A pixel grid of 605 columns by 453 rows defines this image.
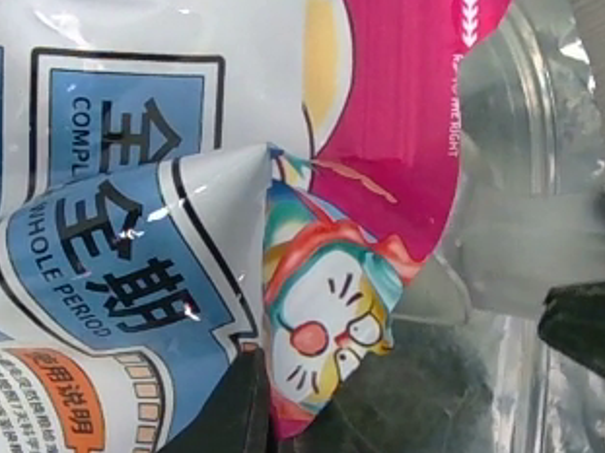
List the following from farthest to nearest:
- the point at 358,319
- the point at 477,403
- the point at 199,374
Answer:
1. the point at 477,403
2. the point at 199,374
3. the point at 358,319

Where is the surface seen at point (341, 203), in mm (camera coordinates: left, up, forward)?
(-6, 3, 125)

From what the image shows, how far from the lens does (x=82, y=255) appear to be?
5.55 inches

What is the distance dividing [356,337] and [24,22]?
0.282ft

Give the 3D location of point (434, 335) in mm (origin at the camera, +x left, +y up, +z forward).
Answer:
(-29, -24, 186)

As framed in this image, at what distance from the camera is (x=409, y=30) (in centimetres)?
14.4

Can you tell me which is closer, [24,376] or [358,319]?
[358,319]

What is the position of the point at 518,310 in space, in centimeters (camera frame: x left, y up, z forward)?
(-4.6, -1.8, 17.8)

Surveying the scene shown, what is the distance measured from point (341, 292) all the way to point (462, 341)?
7.8 centimetres

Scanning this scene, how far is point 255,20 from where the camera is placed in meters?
0.149

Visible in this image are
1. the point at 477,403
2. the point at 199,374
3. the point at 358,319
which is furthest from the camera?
the point at 477,403

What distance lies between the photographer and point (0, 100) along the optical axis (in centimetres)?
15.1

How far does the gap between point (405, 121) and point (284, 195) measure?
0.097 ft

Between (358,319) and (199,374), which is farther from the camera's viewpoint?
(199,374)

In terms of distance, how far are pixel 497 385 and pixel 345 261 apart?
0.085m

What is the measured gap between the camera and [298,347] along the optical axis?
0.115 metres

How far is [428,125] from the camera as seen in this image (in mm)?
141

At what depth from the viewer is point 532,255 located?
174 mm

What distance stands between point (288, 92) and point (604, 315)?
0.069 metres

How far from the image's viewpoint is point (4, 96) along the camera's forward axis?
15.1 centimetres

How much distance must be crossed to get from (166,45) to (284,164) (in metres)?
0.037

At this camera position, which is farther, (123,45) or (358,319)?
(123,45)

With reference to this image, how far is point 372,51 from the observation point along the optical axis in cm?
14.5
